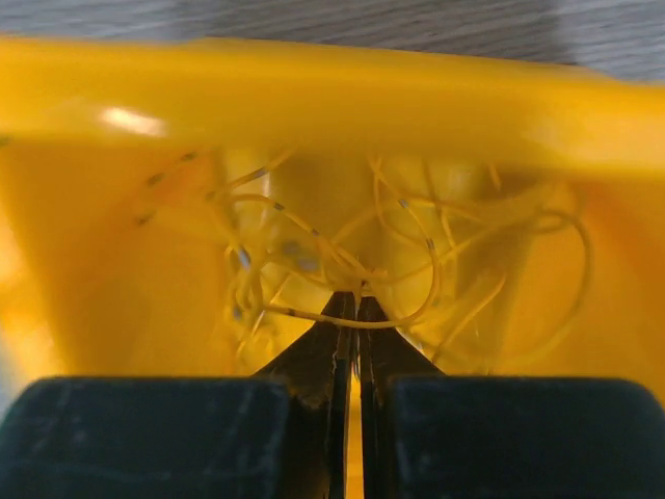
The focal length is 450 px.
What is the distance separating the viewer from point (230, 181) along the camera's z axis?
135 millimetres

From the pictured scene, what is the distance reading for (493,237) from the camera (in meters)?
0.137

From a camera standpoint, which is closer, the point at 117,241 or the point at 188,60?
the point at 188,60

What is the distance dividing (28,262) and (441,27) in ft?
0.337

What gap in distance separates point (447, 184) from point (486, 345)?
0.063 metres

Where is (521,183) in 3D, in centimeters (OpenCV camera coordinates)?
(5.5, -1.9, 12.7)

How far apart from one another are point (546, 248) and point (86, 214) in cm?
12.1

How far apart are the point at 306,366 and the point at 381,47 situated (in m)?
0.083

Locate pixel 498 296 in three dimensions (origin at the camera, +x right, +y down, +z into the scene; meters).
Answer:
(0.056, 0.016, 0.147)

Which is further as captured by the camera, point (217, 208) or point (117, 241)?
point (217, 208)

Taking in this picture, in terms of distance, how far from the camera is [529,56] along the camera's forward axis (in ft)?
0.374

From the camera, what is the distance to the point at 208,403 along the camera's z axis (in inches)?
1.34

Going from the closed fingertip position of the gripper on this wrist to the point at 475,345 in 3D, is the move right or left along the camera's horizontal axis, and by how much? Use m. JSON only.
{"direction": "right", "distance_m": 0.043}

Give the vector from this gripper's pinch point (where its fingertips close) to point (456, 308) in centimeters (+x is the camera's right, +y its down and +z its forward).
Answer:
(3.5, 0.3, 0.2)

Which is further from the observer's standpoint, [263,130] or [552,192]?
[552,192]

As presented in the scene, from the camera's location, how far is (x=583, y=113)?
0.048 metres

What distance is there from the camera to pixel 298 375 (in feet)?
0.262

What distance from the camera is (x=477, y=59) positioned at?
0.373ft

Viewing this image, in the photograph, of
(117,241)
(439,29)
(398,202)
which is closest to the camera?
(117,241)

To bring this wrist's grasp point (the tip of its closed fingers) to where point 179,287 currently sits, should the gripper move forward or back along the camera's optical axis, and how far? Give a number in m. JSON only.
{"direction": "back", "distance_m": 0.031}

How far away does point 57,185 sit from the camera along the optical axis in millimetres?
68

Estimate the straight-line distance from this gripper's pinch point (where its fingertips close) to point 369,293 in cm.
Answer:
0.5

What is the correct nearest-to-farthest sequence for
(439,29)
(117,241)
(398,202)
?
1. (117,241)
2. (439,29)
3. (398,202)

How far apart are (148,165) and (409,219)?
0.075m

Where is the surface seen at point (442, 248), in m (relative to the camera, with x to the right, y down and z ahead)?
(0.035, 0.000, 0.141)

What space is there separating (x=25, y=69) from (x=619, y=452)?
66mm

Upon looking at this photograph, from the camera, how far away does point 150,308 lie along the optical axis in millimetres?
105
